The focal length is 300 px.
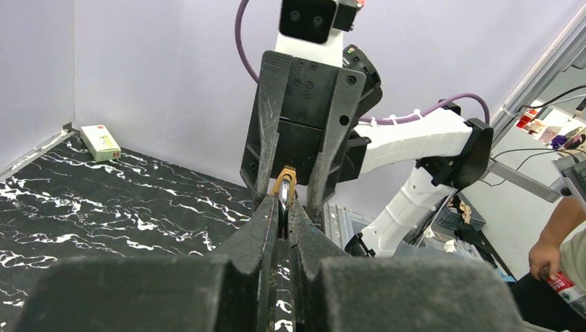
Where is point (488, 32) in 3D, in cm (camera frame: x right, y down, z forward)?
(44.8, -30.3, 65.7)

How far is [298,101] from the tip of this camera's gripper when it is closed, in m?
0.12

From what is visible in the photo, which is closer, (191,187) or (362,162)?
(362,162)

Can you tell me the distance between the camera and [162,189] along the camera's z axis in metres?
0.73

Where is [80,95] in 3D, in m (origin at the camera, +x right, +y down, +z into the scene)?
(-0.545, -0.194, 0.777)

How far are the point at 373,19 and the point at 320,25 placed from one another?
1.649 ft

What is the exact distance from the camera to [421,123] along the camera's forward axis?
0.43 meters

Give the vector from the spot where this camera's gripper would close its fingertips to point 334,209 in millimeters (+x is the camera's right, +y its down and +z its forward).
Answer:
(146, 107, 773)

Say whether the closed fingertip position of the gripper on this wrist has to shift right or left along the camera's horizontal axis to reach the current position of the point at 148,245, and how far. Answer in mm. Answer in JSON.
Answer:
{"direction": "left", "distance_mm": 275}

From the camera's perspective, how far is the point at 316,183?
0.626 feet

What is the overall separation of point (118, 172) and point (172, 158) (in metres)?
0.15

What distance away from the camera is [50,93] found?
0.69 metres

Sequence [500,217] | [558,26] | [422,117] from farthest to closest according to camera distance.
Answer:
[500,217]
[558,26]
[422,117]

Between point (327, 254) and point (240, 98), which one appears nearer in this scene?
point (327, 254)

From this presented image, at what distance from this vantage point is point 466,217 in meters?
2.57

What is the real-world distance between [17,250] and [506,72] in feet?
3.48

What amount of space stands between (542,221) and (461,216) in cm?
54.8

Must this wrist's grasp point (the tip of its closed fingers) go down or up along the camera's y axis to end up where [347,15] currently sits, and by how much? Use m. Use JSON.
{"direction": "up", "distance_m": 0.132}

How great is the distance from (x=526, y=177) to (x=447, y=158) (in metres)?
0.48

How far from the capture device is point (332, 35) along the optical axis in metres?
0.24

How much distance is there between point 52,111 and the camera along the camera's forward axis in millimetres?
724

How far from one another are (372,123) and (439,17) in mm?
420

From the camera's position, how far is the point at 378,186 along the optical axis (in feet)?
2.94

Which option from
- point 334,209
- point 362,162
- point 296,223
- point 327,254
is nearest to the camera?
point 327,254

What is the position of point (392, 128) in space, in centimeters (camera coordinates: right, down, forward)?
(14.4, -5.6, 41.0)

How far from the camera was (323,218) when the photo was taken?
0.87 meters

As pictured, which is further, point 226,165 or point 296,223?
point 226,165
